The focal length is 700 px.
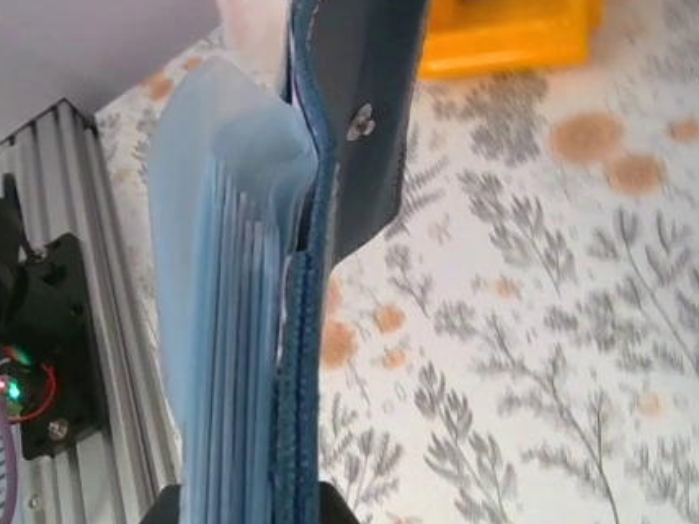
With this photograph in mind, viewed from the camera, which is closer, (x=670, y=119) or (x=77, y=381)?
(x=670, y=119)

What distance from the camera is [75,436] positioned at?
1.521 ft

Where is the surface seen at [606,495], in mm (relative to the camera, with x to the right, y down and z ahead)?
(117, 108, 342)

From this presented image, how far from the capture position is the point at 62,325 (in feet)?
1.635

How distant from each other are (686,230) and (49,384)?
16.32 inches

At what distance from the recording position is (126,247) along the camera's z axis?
563 mm

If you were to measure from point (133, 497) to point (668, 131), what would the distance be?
15.39 inches

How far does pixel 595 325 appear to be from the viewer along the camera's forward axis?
388 millimetres

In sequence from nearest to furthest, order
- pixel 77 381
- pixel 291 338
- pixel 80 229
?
pixel 291 338 < pixel 77 381 < pixel 80 229

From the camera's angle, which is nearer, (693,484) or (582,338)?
(693,484)

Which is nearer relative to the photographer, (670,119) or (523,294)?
(523,294)

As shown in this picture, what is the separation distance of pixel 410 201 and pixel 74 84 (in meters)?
0.429

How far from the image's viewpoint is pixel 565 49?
18.00 inches

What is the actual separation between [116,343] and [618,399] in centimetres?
33.5

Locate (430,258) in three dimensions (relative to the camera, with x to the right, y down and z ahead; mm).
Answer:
(48, -2, 448)

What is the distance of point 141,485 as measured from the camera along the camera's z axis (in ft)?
1.422

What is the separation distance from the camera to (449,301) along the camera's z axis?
427mm

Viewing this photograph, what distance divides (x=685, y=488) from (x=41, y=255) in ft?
1.617

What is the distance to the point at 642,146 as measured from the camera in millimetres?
437

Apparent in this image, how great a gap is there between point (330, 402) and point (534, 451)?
117 millimetres

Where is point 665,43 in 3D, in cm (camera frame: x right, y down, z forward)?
(19.3, -13.6, 47.0)

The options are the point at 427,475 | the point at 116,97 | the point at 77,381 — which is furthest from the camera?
the point at 116,97

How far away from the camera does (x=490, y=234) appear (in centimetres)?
44.1
